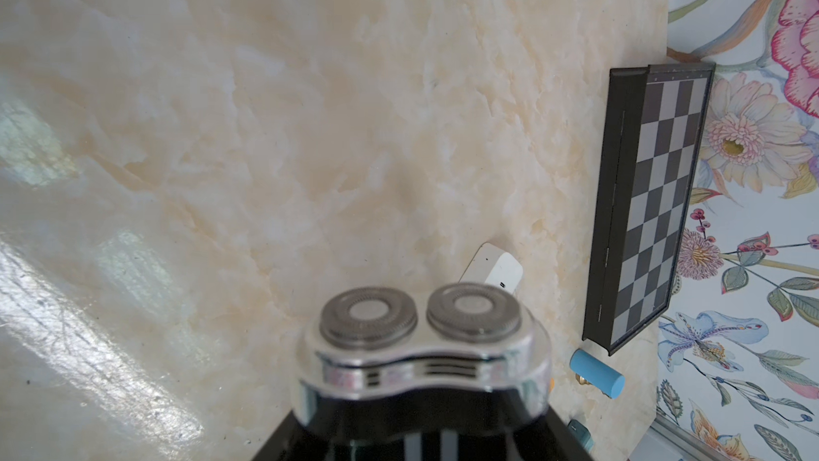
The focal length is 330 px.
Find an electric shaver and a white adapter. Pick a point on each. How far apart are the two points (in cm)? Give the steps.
Electric shaver: pixel (418, 326), depth ≈ 6.6 cm
White adapter: pixel (492, 268), depth ≈ 27.6 cm
Gap in the image plane ≈ 6.0 cm
Depth gap = 27.6 - 6.6 = 21.0 cm
Total distance = sqrt(gap in the image plane^2 + depth gap^2) = sqrt(6.0^2 + 21.0^2) = 21.8 cm
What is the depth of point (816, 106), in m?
0.35
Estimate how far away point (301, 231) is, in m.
0.21
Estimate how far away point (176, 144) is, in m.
0.16
